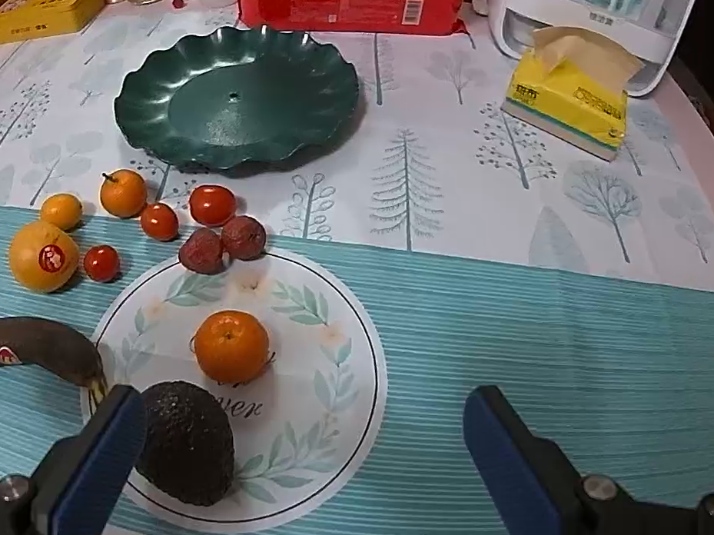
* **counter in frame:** yes
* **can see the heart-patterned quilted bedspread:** no
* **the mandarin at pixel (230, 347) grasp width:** 48 millimeters
